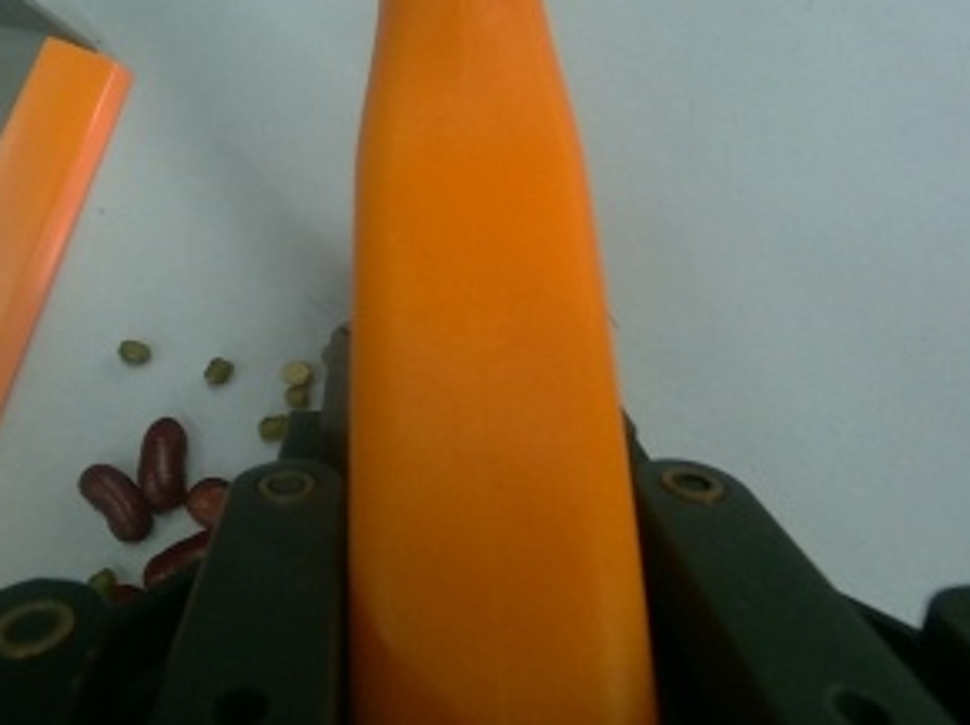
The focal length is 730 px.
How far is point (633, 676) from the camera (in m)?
0.062
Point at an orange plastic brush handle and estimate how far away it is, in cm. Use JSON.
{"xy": [496, 569], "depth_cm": 6.3}
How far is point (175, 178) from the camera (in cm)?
14.1
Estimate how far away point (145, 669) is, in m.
0.068
